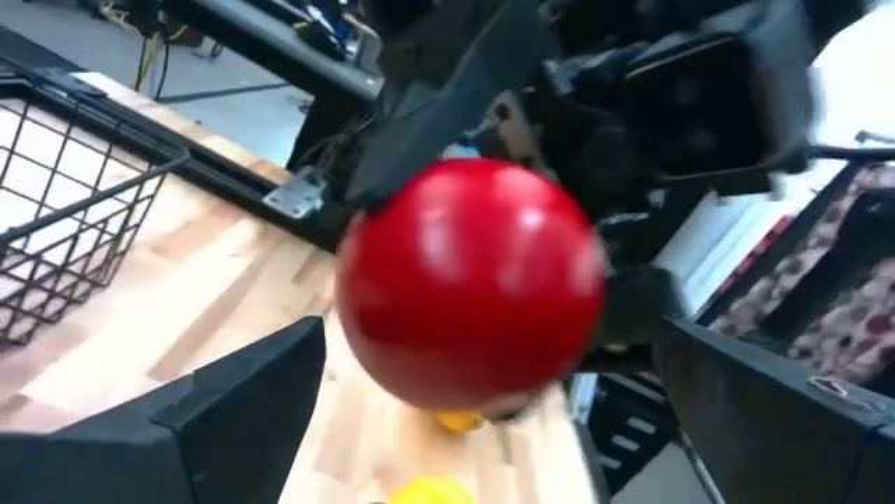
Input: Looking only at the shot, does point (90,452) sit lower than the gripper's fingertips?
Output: yes
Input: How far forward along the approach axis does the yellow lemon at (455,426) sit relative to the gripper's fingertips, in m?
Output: 0.228 meters
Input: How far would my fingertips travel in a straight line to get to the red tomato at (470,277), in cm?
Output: 2.3 centimeters
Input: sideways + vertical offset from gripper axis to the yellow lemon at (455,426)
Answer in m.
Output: 0.008 meters left, then 0.222 meters down
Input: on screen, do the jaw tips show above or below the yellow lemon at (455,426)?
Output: above
